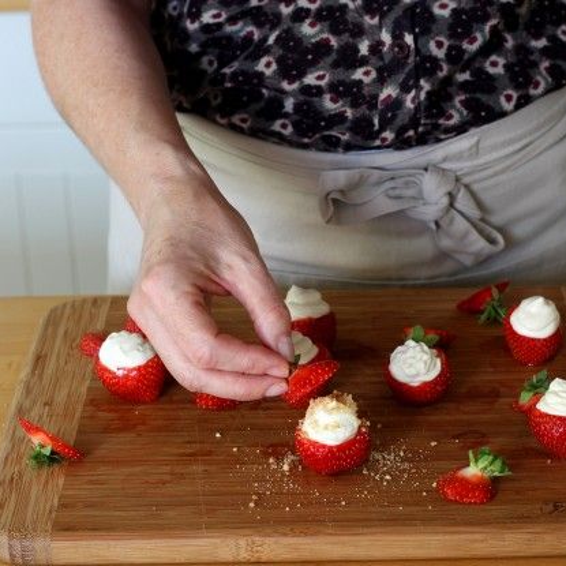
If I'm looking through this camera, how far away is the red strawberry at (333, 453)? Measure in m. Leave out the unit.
1.19
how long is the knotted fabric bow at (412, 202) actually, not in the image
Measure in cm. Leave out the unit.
13
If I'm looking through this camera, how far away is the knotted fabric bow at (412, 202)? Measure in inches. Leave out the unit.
56
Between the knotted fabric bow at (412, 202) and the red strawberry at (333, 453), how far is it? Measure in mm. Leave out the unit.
291
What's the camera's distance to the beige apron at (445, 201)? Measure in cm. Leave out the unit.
143
